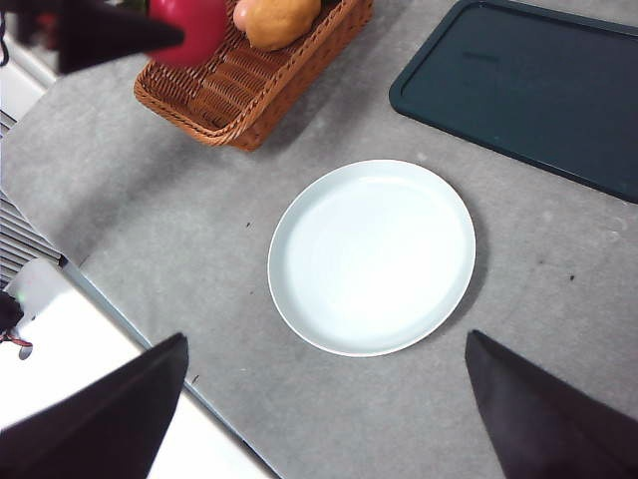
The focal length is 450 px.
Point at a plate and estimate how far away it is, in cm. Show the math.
Pixel: (371, 255)
Opposite edges: (267, 258), (475, 258)
Apparent span = 475 - 267 = 208 px
Real span ≈ 18.5 cm
Distance from the camera = focal length * real span / apparent span = 450 * 18.5 / 208 = 40.0 cm
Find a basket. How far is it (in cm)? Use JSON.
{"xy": [254, 81], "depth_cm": 54.9}
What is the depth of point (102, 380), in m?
0.095
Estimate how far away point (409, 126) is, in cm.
45.6
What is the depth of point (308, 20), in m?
0.514
